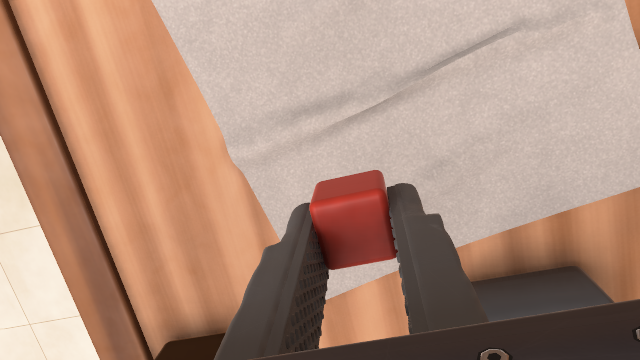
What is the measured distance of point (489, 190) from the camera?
0.35 metres

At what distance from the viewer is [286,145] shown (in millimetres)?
345

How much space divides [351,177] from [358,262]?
0.03m

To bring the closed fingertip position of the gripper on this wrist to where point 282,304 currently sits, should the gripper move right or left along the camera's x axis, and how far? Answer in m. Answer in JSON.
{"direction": "left", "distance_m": 0.025}

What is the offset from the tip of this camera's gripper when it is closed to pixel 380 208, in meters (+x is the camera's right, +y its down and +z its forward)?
(0.005, -0.007, -0.030)

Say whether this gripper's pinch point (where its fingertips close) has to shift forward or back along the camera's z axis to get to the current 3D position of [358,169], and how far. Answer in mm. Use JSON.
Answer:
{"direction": "forward", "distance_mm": 168}

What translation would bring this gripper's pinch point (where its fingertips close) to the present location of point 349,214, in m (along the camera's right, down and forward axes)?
(-0.005, -0.005, -0.028)

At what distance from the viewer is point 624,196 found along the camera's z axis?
0.34m

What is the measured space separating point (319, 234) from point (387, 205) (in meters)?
0.03

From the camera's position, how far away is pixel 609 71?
1.027 ft

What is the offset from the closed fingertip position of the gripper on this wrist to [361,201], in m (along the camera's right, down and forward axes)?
(-0.001, -0.009, -0.030)

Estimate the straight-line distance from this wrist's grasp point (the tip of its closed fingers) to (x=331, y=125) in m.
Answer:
0.16

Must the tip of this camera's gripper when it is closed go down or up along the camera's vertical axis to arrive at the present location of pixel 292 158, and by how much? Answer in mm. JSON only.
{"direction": "up", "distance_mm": 34}

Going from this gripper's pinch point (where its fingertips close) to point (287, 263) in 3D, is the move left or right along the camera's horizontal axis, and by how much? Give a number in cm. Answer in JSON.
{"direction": "left", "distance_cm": 2.5}

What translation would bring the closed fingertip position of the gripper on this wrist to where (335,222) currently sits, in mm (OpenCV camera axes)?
(-10, -2, -27)

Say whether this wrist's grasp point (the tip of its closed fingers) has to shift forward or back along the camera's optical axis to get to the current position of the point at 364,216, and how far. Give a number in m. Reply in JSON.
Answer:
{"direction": "back", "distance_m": 0.028}

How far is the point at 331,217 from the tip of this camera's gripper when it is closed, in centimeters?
3.0

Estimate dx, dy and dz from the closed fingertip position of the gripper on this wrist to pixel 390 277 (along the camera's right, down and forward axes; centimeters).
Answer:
(4.4, 6.6, 19.4)

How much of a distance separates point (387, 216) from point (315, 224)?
26 millimetres

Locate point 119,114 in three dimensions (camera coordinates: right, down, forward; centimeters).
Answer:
(-16.2, -5.3, 35.9)
